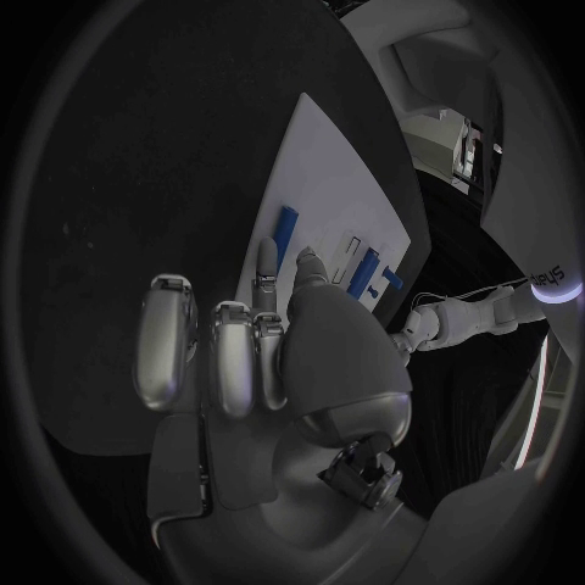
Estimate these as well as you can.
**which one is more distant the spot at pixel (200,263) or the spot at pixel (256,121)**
The spot at pixel (200,263)

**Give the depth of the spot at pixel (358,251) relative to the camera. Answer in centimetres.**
Approx. 20.1 centimetres

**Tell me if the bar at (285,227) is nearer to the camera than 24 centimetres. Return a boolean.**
True

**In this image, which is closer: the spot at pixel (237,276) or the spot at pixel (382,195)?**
The spot at pixel (237,276)

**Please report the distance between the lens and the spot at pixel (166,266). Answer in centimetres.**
Approx. 10.6 centimetres

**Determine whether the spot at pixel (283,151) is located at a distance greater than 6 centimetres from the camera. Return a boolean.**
True

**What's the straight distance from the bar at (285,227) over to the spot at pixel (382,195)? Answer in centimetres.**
Approx. 16.4 centimetres

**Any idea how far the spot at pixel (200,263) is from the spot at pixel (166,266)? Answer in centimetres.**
Approx. 2.8 centimetres

